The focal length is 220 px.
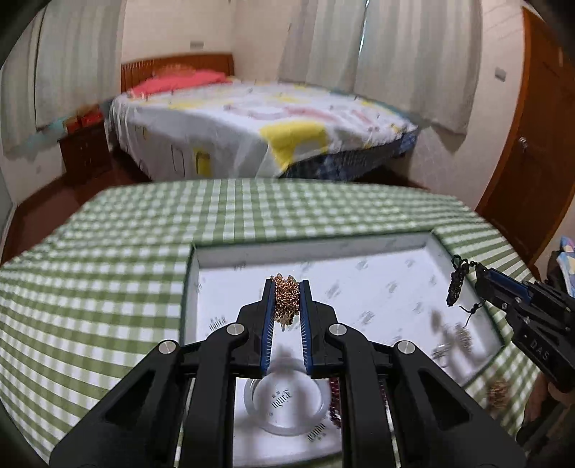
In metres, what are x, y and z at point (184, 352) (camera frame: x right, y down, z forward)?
(-0.036, 0.042, 0.064)

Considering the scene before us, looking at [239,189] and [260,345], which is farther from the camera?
[239,189]

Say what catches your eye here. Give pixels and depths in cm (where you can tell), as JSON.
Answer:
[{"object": "white-lined tray", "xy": [201, 288], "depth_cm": 21.6}, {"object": "clear bangle", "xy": [284, 400]}, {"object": "black pendant", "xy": [457, 283], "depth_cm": 16.6}, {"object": "gold trinket", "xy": [498, 392]}, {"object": "green checked tablecloth", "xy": [108, 270], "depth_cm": 20.9}, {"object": "bunched gold chain", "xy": [286, 301]}]

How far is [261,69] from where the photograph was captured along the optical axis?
6.272 feet

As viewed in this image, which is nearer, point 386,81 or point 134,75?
point 386,81

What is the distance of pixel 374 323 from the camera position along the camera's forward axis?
0.665ft

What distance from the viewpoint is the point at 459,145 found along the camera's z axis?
3.747 feet

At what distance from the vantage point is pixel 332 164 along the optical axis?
1.988 ft

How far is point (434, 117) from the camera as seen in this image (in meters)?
1.14

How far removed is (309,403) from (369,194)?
0.41 metres

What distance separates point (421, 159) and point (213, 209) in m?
1.64

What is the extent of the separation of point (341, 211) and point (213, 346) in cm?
34.3

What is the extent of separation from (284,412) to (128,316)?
176 millimetres

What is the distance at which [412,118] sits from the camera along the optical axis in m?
1.28

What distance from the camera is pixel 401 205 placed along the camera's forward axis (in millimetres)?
422

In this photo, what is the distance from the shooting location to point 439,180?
1.38 meters

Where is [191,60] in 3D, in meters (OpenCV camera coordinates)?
(-1.036, -1.852, 1.685)

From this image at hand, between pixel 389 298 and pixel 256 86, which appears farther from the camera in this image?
pixel 256 86
